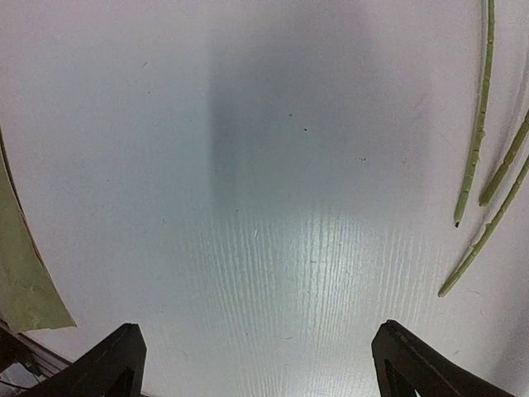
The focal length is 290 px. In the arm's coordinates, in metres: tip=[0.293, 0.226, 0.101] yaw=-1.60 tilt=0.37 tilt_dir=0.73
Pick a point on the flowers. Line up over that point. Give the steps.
Flowers: at (478, 124)
Going straight down, the gripper lands at: (301, 243)
Error right in the image ≈ 0.122 m
Error up in the image ≈ 0.087 m
Image right, in the arm's axes = (cos(yaw), sin(yaw)) = (cos(-1.60), sin(-1.60)) = (-0.029, -1.000)
Image up, in the arm's axes = (-sin(yaw), cos(yaw)) = (1.000, -0.029)
Move = error right × image right + error up × image up = 0.122 × (-0.029, -1.000) + 0.087 × (1.000, -0.029) = (0.083, -0.125) m
Goal = tip + move = (0.293, 0.226) + (0.083, -0.125) = (0.376, 0.101) m
Length of the move = √(0.083² + (-0.125)²) = 0.150 m
Lined up before moving (within 0.02 m)? 0.150 ≥ 0.02, so no
